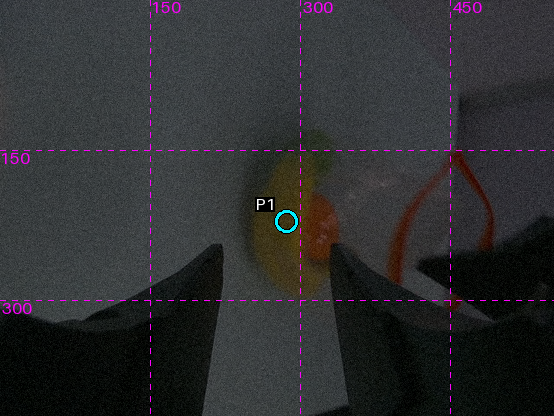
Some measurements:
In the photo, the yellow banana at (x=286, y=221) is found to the right of the gripper.
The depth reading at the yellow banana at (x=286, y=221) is 352 millimetres.
